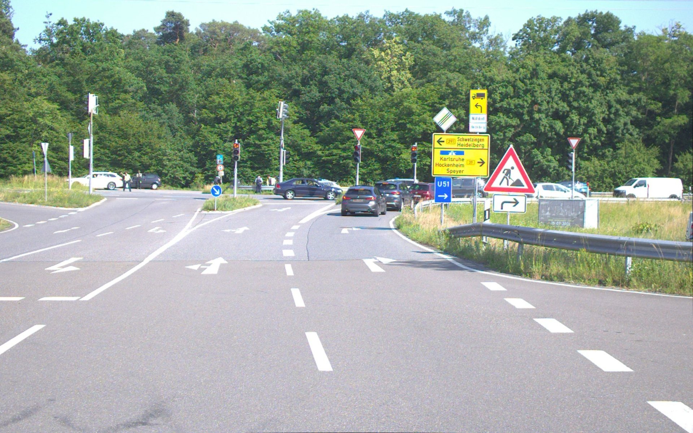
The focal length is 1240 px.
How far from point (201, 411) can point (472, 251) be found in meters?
19.2

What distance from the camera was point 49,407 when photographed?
8.57 meters

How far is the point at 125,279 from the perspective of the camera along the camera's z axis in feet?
67.9

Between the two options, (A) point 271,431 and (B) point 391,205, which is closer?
(A) point 271,431

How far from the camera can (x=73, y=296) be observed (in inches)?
688

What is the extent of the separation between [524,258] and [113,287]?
7.97m

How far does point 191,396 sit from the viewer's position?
30.0 feet

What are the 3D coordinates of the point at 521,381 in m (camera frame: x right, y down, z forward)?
(1.43, 1.36, 10.01)

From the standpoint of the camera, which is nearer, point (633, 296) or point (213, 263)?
point (633, 296)

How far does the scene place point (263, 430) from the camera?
7904mm

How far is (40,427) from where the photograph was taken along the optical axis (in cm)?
795

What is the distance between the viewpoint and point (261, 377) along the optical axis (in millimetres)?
10074

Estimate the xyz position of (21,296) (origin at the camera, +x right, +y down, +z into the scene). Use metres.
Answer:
(-4.55, 1.18, 17.43)

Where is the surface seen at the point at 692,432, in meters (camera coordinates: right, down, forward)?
(2.22, 1.40, 7.89)

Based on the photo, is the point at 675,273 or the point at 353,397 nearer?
the point at 353,397

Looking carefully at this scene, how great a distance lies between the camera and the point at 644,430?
26.4 ft

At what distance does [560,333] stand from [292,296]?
540 centimetres

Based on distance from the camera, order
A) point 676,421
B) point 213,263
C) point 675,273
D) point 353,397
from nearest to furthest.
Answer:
point 676,421 → point 353,397 → point 675,273 → point 213,263

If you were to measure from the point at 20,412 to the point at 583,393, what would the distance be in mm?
4136

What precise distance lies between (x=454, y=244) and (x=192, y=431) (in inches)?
883

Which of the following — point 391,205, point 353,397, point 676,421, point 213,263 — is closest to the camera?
point 676,421

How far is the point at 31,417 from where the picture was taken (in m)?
8.20

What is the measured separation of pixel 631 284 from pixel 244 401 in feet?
39.3
